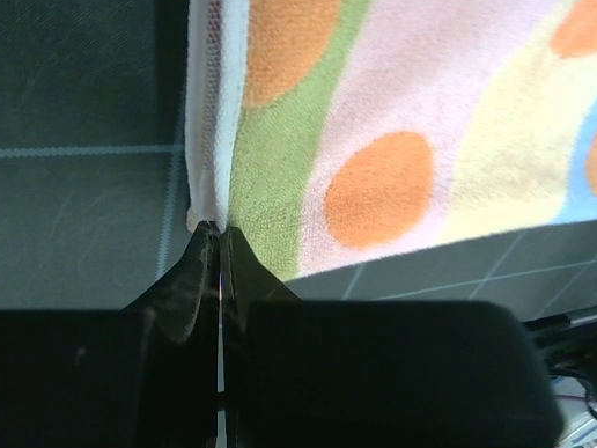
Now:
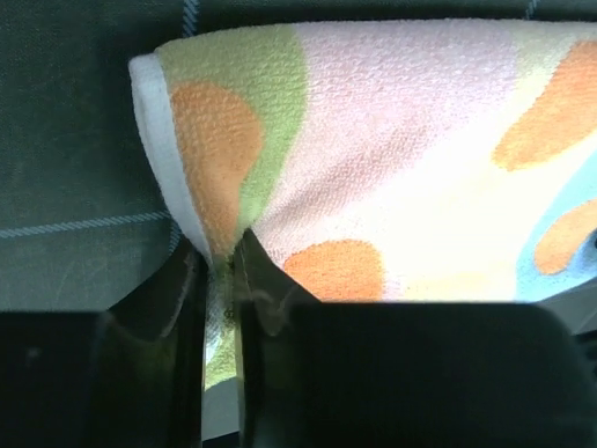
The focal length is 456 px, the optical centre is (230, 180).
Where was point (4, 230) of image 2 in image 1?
[9, 149]
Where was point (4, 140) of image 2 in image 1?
[19, 51]
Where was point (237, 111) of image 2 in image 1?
moved
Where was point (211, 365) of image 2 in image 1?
hidden
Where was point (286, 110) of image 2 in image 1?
moved
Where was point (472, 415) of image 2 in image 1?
on the gripper
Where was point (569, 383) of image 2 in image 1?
on the gripper
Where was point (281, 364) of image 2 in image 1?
on the gripper
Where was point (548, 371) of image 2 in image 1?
on the gripper
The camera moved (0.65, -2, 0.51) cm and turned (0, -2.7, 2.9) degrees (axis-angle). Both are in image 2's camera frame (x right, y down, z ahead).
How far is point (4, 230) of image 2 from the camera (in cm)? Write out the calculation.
Match in image 1: (9, 149)
Lens distortion: small
Corrected for the turn = (9, 149) rotated by (0, 2.7, -2.9) degrees = (34, 160)
Disparity in y = 160 - 230 = -70 px
Pixels from centre = 160 - 180 = -20 px
Depth = (focal length * move down - pixels from centre * move ahead) / disparity = (456 * (-2) - (-20) * 0.51) / (-70) = (-912 - (-10.2)) / (-70) = -901.8 / (-70) = 12.9 cm
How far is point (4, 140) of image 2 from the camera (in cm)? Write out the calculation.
Match in image 1: (19, 51)
Lens distortion: small
Corrected for the turn = (19, 51) rotated by (0, 2.7, -2.9) degrees = (38, 64)
Disparity in y = 64 - 140 = -76 px
Pixels from centre = 64 - 180 = -116 px
Depth = (focal length * move down - pixels from centre * move ahead) / disparity = (456 * (-2) - (-116) * 0.51) / (-76) = (-912 - (-59.16)) / (-76) = -852.84 / (-76) = 11.2 cm
